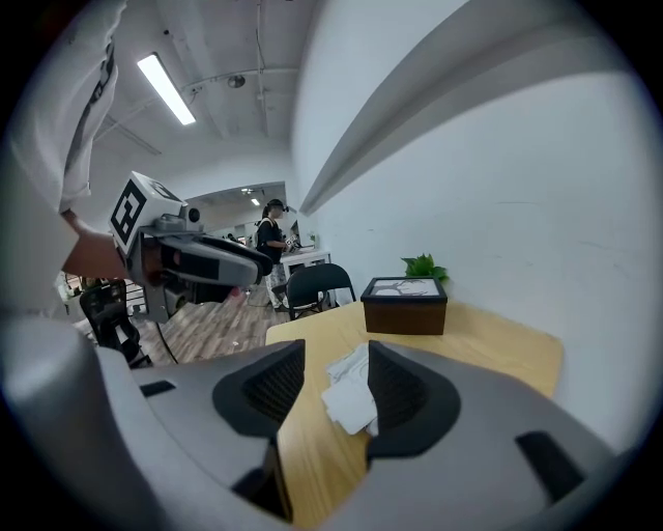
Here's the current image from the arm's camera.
- Distance of the pack at (351,389) from the lens?
- I'd estimate 0.22 m.
- Distance of the point at (313,190) from the lens?
- I'd estimate 1.62 m.
- Distance of the point at (222,379) from the lens?
- I'd estimate 0.04 m.
- Distance of the point at (317,379) from the lens?
- I'd estimate 0.29 m.
- Distance of the point at (305,295) from the lens?
- I'd estimate 1.01 m.
- Distance of the point at (242,182) from the lens?
- I'd estimate 2.52 m.
- Determine whether the point at (219,307) is located at a distance greater than 1 m from the camera.
- yes
- Camera-to-point at (242,183) range?
- I'd estimate 2.52 m.
